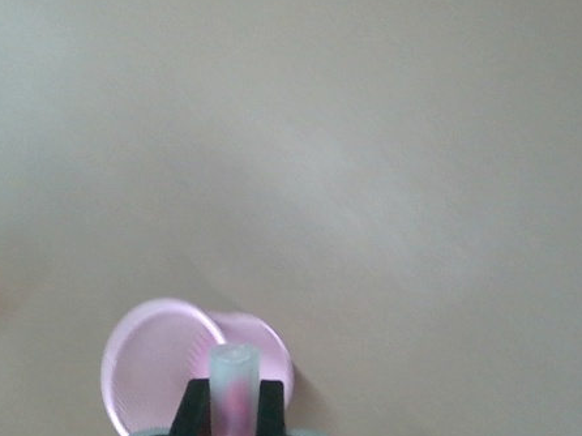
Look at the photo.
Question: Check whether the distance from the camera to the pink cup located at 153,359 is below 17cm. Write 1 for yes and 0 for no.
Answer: 0

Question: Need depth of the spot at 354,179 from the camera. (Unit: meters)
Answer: About 0.373m

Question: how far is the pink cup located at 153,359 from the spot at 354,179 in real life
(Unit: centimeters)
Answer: About 18.9cm

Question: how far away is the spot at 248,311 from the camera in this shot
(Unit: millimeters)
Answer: About 380mm

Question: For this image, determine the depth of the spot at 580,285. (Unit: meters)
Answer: About 0.309m

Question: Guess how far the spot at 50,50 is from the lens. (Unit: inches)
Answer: About 20.4in

